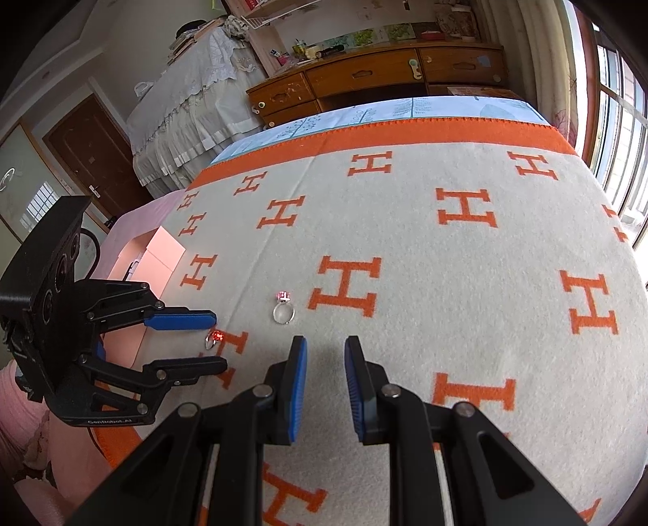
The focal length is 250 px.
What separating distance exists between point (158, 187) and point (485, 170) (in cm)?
237.2

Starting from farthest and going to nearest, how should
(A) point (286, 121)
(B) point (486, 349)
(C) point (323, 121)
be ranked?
(A) point (286, 121)
(C) point (323, 121)
(B) point (486, 349)

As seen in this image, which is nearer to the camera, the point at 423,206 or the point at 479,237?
the point at 479,237

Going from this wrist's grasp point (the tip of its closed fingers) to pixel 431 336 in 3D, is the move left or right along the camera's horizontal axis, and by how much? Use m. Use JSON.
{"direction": "right", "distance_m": 0.057}

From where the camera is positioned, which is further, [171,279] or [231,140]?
[231,140]

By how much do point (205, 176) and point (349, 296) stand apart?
44.4 centimetres

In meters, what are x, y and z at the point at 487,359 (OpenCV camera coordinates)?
(0.084, 0.042, 0.104)

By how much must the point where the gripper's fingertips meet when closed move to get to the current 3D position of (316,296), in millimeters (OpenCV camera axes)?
(-7, -25, 39)

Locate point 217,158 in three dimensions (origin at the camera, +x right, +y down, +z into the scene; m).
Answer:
(-0.253, -0.282, 0.493)

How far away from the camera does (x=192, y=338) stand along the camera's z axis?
192mm

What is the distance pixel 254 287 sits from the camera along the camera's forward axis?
0.646ft

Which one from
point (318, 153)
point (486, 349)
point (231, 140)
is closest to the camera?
point (486, 349)

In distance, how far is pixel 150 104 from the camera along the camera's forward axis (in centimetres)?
118.1

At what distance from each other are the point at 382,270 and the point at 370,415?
105mm

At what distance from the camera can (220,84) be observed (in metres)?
0.928

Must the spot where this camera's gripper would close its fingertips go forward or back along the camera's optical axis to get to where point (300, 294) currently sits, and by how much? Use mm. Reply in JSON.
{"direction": "forward", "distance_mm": 45}

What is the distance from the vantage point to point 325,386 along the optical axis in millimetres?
131

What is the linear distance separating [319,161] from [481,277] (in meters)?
0.229

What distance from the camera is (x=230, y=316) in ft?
0.620

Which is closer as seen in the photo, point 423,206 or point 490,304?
point 490,304

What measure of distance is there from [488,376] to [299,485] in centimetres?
11.6

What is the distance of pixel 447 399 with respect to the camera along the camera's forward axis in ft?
0.337

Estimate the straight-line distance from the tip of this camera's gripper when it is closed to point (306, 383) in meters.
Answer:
0.028

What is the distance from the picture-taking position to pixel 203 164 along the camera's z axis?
4.333 ft

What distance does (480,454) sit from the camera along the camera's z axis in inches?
1.75

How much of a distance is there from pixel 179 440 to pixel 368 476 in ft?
0.305

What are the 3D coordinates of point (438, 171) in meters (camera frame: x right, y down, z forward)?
(0.103, -0.098, 0.195)
